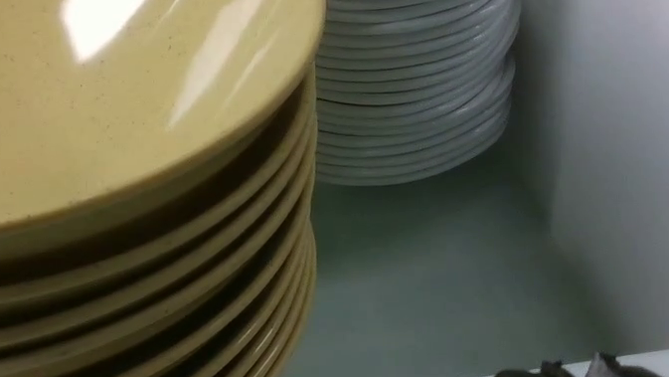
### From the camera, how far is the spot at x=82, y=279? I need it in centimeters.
19.6

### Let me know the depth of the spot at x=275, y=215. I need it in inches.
9.7

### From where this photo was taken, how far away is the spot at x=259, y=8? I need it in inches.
11.5

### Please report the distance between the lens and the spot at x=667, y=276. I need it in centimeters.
34.8

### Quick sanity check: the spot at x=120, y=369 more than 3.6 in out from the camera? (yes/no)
yes

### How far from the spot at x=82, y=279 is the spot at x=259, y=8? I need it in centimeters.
12.7

